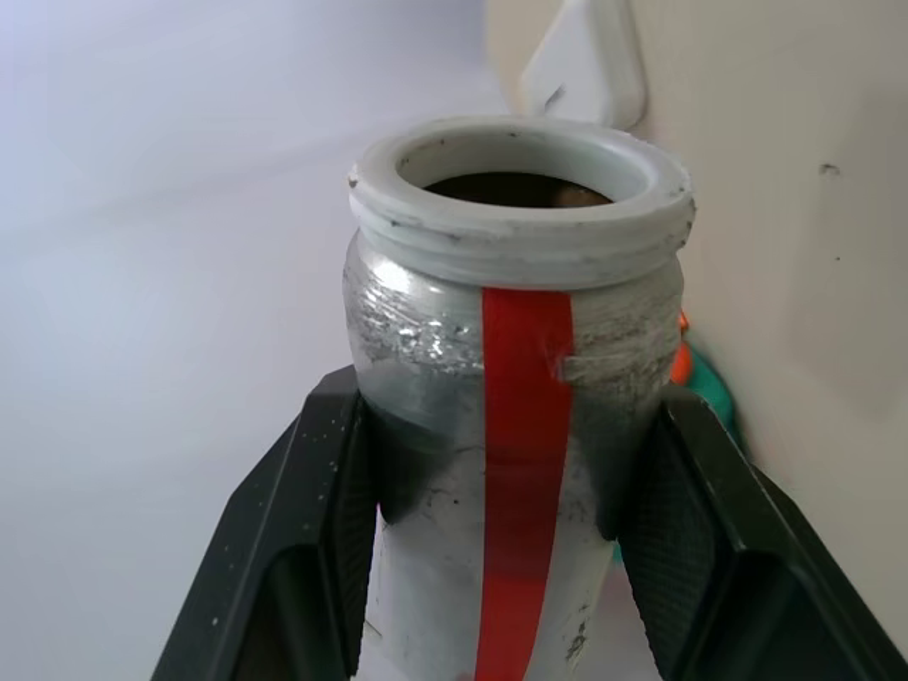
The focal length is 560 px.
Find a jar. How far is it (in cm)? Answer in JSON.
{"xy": [433, 268], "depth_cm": 5.9}
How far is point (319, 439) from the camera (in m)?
0.069
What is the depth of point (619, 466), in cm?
7.1
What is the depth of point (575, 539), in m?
0.076
